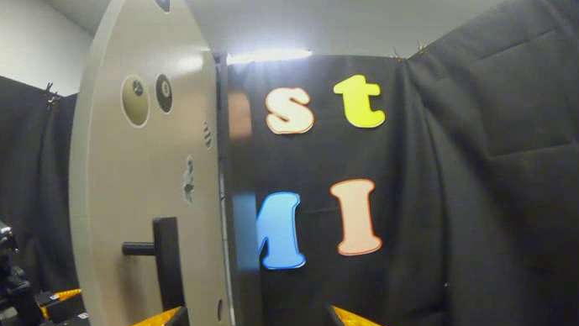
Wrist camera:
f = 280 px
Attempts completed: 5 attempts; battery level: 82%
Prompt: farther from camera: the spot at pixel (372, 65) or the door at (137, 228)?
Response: the spot at pixel (372, 65)

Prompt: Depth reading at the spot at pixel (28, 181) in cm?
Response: about 68.5 centimeters

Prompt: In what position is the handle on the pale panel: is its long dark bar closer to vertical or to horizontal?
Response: The long dark bar of the handle is closer to vertical.

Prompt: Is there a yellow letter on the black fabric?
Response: Yes, there is a yellow letter on the black fabric.

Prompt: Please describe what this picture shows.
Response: The picture shows a pale panel resembling a door with a dark handle, standing in front of black fabric on which large colourful letters are displayed.

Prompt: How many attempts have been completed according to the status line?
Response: According to the status line, 5 attempts have been completed.

